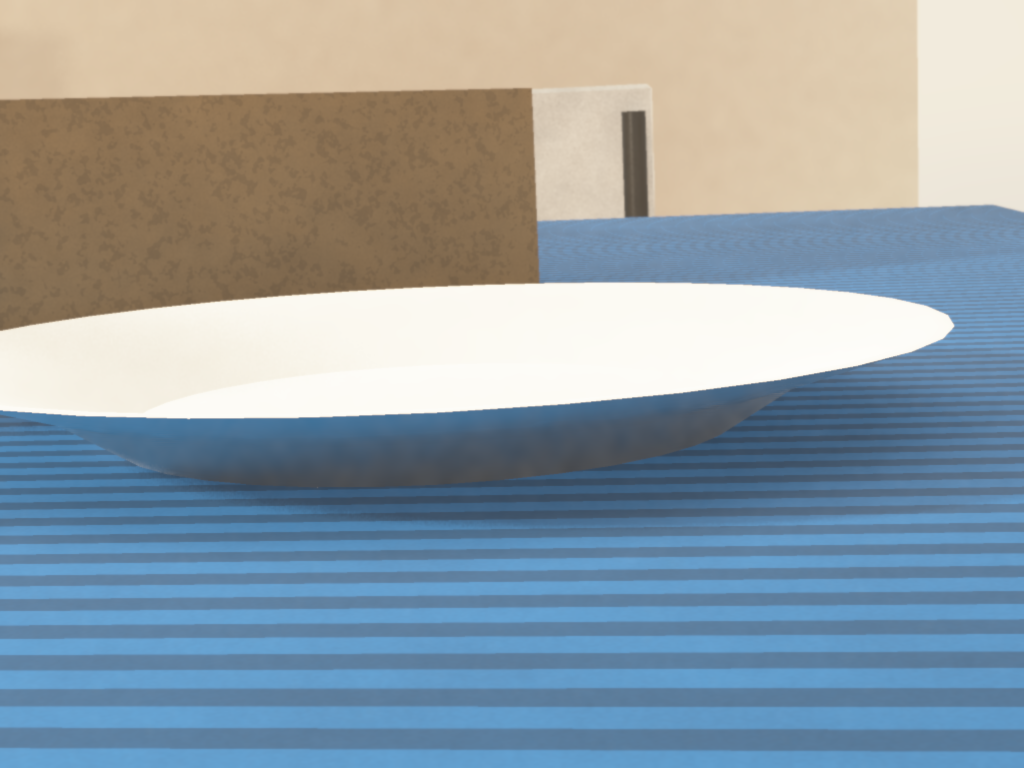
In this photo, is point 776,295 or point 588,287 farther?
point 588,287

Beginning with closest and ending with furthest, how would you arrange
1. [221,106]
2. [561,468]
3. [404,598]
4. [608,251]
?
1. [404,598]
2. [561,468]
3. [221,106]
4. [608,251]

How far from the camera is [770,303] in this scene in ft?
1.235

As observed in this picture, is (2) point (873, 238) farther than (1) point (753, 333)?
Yes

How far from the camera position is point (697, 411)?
0.266 m

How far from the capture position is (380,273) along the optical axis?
574mm

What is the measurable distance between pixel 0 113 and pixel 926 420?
318 mm

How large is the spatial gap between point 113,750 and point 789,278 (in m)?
0.495

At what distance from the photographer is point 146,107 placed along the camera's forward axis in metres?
0.526

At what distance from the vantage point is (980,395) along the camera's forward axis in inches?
13.21

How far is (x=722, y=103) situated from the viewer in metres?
5.263

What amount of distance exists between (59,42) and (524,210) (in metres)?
3.651

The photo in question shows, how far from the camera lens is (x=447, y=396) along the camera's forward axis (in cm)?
33.7

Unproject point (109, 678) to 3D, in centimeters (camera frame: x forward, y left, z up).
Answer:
(17.6, 4.3, -3.2)

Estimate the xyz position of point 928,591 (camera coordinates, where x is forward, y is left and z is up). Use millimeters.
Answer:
(196, -50, -25)

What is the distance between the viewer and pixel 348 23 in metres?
4.450
